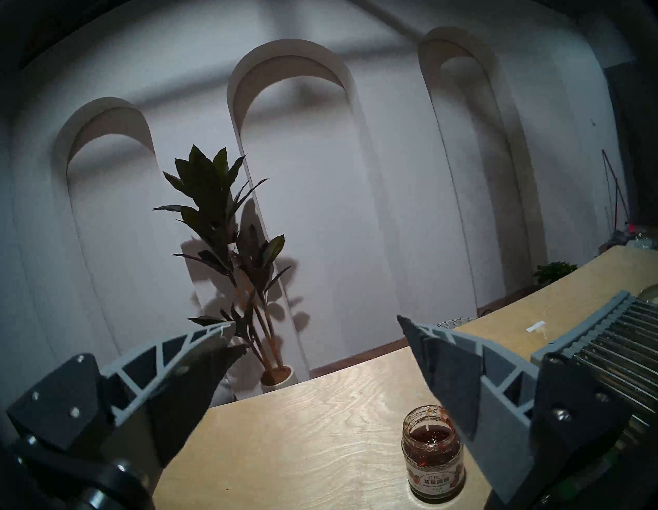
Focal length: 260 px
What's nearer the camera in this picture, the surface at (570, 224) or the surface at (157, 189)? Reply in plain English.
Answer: That's the surface at (157, 189).
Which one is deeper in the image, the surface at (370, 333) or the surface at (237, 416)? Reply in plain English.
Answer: The surface at (370, 333) is the more distant one.
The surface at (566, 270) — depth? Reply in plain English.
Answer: Approximately 1.60 m.
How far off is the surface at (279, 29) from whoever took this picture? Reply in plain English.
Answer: I'd estimate 1.40 m.
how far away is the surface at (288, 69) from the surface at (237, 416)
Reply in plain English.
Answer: About 1.97 m.
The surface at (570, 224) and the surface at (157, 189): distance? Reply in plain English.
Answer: It's about 3.25 m.
